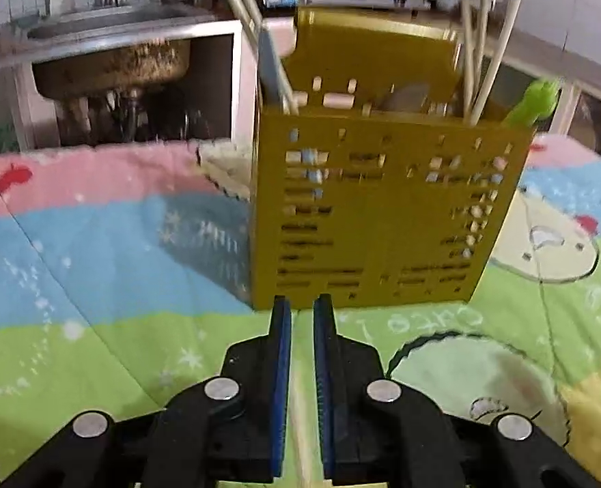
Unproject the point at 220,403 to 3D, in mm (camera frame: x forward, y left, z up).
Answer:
(74, 15, -30)

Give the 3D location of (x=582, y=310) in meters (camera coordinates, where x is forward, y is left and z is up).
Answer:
(0.264, -0.211, -0.055)

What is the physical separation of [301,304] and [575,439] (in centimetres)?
19.2

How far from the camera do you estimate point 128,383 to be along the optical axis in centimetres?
20.2

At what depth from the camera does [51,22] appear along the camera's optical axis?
944mm

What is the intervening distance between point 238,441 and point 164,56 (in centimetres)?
108.2

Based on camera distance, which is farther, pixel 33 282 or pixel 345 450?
pixel 33 282

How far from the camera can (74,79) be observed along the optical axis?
86.4 cm

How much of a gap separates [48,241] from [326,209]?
0.205 m

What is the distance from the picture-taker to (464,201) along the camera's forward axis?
0.224 m

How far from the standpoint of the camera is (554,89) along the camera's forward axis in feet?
0.602

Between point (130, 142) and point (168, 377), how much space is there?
1.216 meters

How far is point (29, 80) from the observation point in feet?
2.773

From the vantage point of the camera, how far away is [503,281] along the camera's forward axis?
289 mm

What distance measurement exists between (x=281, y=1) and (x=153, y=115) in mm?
630

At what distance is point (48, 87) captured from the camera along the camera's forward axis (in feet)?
2.797

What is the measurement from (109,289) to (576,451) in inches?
11.79

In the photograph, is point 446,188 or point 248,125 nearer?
point 446,188

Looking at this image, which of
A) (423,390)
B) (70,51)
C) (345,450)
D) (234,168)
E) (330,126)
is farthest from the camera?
(70,51)

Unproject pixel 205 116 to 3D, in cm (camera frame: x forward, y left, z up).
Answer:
(122.1, 28.9, 38.5)

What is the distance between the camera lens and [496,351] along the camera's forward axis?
0.241 meters

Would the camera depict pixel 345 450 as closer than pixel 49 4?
Yes

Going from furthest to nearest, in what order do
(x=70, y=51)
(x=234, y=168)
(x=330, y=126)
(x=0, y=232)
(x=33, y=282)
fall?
(x=70, y=51) > (x=234, y=168) > (x=0, y=232) > (x=33, y=282) > (x=330, y=126)
